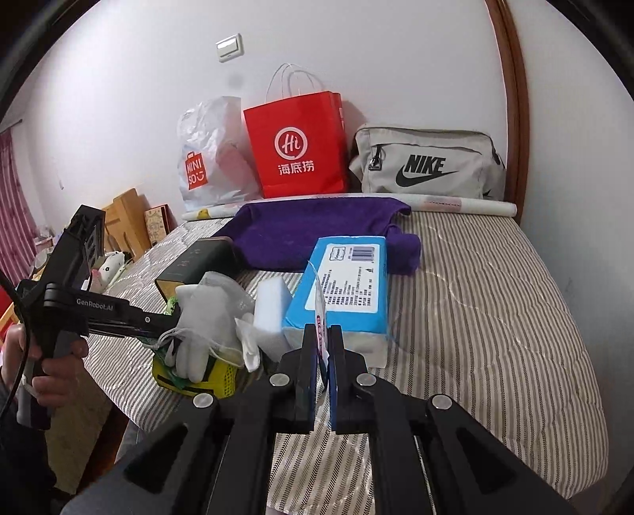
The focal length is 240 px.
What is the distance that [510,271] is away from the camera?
0.967 ft

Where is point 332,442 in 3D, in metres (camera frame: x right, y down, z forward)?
(0.008, 0.143, 0.166)

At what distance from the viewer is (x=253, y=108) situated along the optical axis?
1.634 feet

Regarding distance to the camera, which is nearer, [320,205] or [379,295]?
[379,295]

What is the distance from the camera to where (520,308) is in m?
0.235

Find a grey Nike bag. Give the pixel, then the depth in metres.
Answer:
[428, 166], 0.458 metres

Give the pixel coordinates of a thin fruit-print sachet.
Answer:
(319, 317)

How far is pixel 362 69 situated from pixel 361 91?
0.068 metres

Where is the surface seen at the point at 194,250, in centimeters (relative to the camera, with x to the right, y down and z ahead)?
(-19.8, -2.9, 34.3)

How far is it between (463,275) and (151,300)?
0.517 meters

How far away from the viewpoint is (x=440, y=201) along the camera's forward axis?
0.455m

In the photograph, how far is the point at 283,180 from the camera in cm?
60.2

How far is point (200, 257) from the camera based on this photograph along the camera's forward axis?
0.322 m

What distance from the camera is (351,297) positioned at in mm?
218

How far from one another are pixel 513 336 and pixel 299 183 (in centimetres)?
56.0

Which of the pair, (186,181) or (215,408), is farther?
(186,181)

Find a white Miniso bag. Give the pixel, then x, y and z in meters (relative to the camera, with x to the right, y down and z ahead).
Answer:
(206,159), at (-0.304, -0.290, 0.543)

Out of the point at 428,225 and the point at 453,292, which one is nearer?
the point at 453,292

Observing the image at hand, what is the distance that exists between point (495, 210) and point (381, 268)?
0.382 metres

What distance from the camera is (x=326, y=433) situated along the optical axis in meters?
0.173

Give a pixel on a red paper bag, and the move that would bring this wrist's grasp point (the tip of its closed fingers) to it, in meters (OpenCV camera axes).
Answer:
(297, 151), offset (-0.061, -0.326, 0.417)
